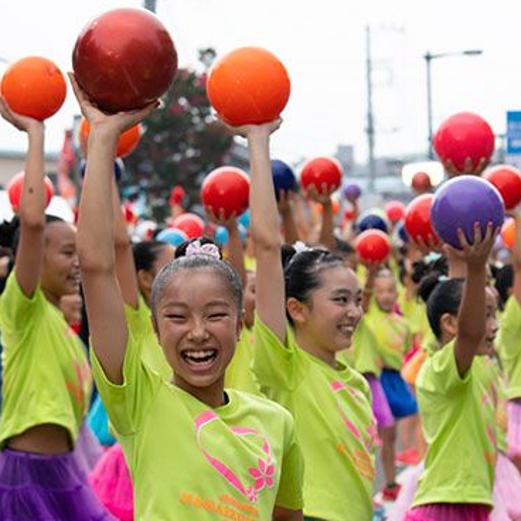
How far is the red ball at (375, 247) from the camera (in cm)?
1025.8
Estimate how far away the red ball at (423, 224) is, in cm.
684.0
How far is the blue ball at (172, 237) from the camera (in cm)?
721.3
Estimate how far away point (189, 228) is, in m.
7.64
